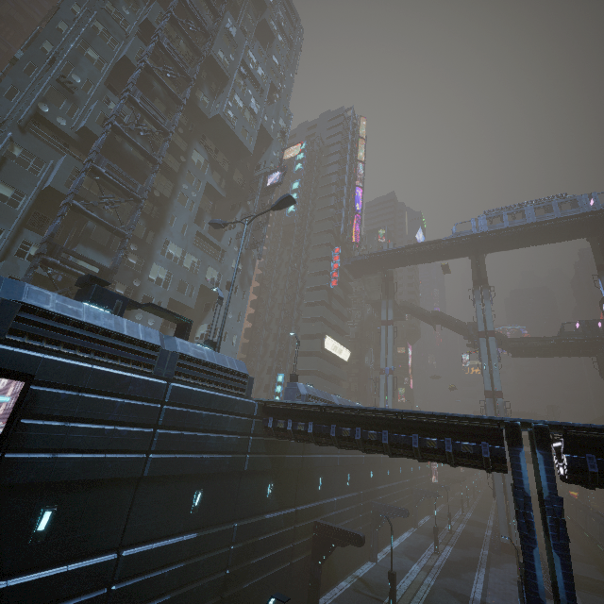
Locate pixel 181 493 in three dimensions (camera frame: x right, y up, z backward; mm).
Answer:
(-5273, -8375, -13234)

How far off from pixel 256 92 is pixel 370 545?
54.6m

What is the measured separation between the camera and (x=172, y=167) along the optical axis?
104ft

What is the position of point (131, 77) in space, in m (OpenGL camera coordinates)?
(-14.67, 19.30, -26.00)

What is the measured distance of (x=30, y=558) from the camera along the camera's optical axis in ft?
29.2

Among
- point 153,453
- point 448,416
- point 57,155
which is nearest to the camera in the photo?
point 153,453

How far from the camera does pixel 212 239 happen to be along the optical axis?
35.2 meters

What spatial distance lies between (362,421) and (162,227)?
1024 inches

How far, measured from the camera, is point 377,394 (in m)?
69.9

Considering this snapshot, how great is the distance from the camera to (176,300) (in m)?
30.3

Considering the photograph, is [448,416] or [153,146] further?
[153,146]

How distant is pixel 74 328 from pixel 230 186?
3368 cm

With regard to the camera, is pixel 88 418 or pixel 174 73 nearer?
pixel 88 418

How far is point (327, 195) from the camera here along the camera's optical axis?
62.6 meters

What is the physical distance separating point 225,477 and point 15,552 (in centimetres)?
817

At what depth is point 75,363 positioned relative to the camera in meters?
10.2

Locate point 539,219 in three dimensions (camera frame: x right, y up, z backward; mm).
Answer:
(34287, 11929, -43625)

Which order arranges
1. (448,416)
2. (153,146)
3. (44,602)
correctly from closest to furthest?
(44,602) → (448,416) → (153,146)

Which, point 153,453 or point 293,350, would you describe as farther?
point 293,350

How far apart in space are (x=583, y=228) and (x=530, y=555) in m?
48.7

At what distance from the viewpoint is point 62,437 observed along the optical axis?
9672 mm

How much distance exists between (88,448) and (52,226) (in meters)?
16.7

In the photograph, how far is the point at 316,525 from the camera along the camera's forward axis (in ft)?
70.0
